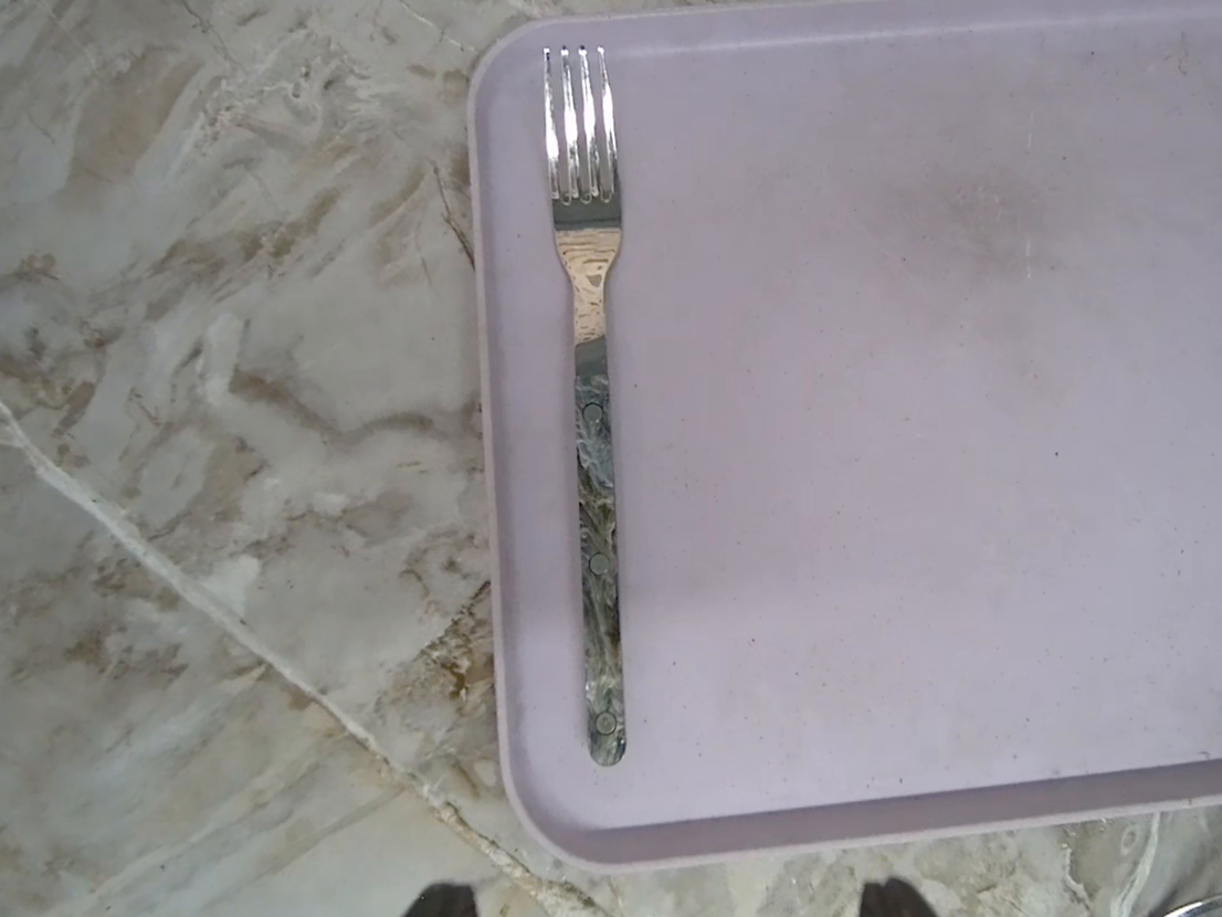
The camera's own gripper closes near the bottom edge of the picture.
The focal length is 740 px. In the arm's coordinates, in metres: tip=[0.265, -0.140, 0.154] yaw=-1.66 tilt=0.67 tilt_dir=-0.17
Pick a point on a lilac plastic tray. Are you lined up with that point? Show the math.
Lilac plastic tray: pixel (1128, 493)
Spot straight below the gripper: (652, 755)
Error right in the picture: about 0.161 m
Error up in the picture: about 0.078 m
Picture right, in the arm's axes = (cos(yaw), sin(yaw)) = (cos(-1.66), sin(-1.66)) = (-0.089, -0.996)
Picture up, in the arm's axes = (-sin(yaw), cos(yaw)) = (0.996, -0.089)
Move = error right * picture right + error up * picture up = 0.161 * (-0.089, -0.996) + 0.078 * (0.996, -0.089) = (0.063, -0.167) m
Target = tip + move = (0.265, -0.140) + (0.063, -0.167) = (0.328, -0.307) m
Length of the move = sqrt(0.063^2 + (-0.167)^2) = 0.178 m
Lined up (within 0.02 m)? 0.178 >= 0.02, so no
